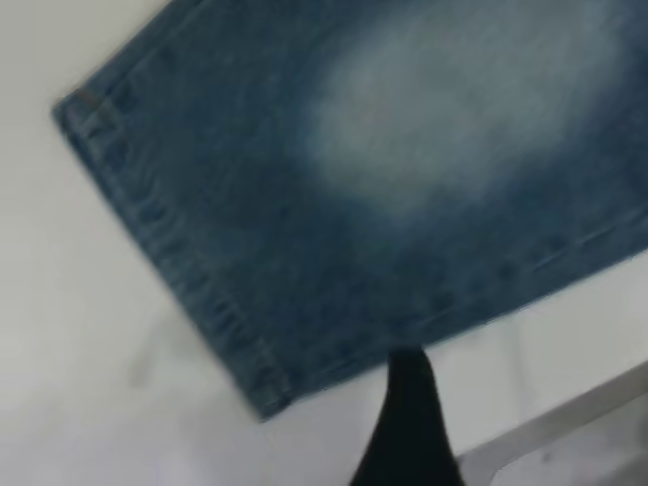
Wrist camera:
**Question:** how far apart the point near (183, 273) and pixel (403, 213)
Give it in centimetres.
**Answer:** 11.0

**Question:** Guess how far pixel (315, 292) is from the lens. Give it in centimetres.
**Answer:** 30.1

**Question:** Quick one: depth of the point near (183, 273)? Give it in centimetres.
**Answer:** 29.7

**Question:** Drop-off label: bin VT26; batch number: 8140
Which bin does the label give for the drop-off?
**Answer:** The label gives bin VT26.

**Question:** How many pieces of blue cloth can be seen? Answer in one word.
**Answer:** One

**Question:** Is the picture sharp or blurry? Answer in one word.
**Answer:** Blurry

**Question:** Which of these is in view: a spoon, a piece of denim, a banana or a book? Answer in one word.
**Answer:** Denim

